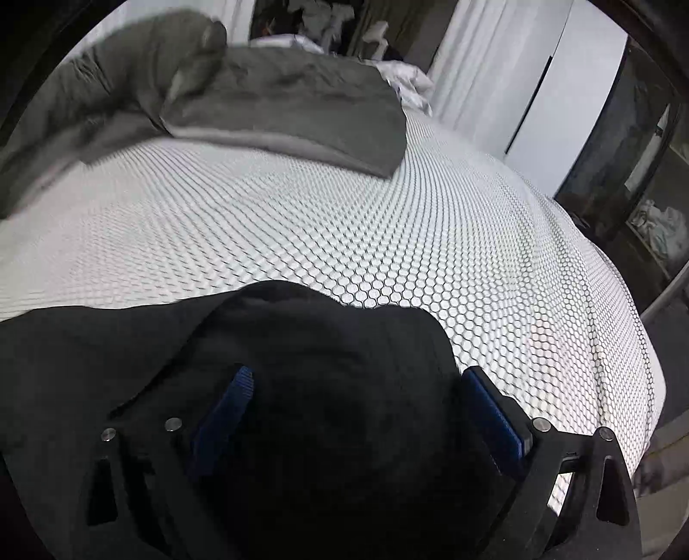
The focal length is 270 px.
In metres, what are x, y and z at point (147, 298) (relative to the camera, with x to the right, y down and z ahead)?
(-0.138, 0.004, 0.140)

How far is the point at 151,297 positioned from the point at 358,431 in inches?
6.01

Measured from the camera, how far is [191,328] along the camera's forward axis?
0.379 ft

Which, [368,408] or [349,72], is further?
[349,72]

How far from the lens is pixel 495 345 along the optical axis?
16.9 centimetres

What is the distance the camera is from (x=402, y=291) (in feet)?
0.610

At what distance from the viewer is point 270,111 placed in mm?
310

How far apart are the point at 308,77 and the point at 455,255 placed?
535 millimetres

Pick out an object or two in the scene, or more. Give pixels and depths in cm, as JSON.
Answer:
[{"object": "grey duvet", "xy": [280, 99], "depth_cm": 34.4}]

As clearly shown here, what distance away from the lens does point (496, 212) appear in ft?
0.961

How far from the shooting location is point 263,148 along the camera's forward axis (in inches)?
11.83

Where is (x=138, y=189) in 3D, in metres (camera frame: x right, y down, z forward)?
(-0.242, -0.116, 0.212)

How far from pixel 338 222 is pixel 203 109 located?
34.5 centimetres

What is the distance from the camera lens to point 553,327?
0.187 metres

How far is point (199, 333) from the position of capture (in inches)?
4.59

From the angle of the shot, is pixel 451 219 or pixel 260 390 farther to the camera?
pixel 451 219

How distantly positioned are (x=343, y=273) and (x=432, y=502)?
0.151 m

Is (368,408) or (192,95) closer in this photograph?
(368,408)
